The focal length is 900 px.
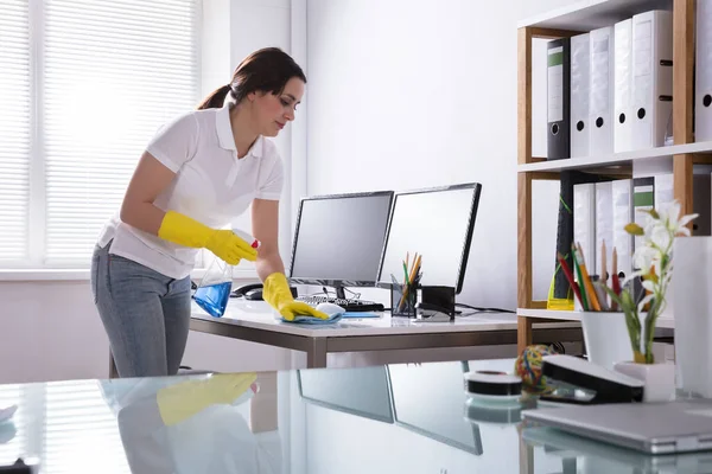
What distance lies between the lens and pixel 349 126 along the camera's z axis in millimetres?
3881

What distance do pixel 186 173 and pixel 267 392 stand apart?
1398 millimetres

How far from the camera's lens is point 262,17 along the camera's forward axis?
4238 mm

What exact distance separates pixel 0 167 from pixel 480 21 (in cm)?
226

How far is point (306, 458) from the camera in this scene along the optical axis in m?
0.75

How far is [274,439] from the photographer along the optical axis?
822 millimetres

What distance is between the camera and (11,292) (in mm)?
3840

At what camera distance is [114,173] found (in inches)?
167

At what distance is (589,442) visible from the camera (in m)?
0.80

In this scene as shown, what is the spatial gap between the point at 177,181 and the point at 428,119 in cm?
120

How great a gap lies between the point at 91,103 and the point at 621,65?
2.94m

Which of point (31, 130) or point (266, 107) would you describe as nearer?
point (266, 107)

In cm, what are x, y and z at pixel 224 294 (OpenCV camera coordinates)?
(-40, 17, 272)

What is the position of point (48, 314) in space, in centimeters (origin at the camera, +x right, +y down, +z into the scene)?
(-133, 34, 390)

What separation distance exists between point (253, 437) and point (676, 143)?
1174 mm

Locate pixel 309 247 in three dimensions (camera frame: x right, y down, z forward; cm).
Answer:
(-17, 4, 324)

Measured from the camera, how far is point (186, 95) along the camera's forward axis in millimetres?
4418

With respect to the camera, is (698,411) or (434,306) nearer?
(698,411)

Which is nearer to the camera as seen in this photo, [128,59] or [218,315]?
[218,315]

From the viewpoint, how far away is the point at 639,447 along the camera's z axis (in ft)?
2.47

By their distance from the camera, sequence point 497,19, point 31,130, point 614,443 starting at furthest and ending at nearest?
point 31,130
point 497,19
point 614,443

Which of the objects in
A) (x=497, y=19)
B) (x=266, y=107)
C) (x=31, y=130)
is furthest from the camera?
(x=31, y=130)

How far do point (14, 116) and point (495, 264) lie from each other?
236 centimetres
